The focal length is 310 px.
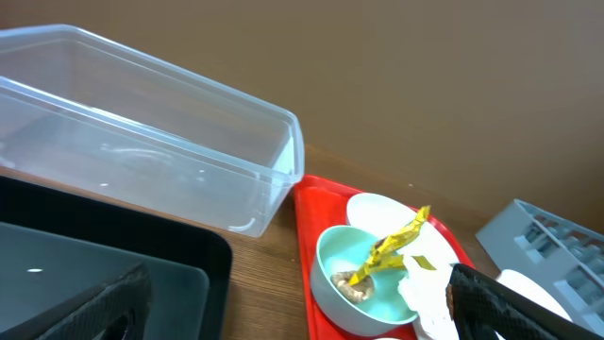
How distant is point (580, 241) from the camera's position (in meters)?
0.621

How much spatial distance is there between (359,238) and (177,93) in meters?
0.306

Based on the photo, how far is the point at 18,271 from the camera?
0.713ft

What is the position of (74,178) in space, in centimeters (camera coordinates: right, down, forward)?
(-22.1, 0.7, 29.3)

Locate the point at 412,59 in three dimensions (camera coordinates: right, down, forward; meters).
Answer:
(0.202, -0.203, 0.560)

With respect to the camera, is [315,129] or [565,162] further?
[565,162]

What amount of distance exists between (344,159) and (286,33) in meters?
0.272

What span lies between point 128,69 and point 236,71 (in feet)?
0.667

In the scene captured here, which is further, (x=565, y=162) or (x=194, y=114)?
(x=565, y=162)

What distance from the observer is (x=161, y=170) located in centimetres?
28.6

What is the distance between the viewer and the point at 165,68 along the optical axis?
15.77 inches

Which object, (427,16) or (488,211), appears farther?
(488,211)

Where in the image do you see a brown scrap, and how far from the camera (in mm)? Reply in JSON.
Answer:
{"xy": [360, 292], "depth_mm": 303}

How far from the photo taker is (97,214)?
0.250 metres

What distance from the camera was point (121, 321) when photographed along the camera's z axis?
8.1cm

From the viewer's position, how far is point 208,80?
0.416m

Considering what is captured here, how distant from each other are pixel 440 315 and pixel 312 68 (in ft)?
1.454

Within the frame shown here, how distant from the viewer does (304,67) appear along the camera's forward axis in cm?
56.2
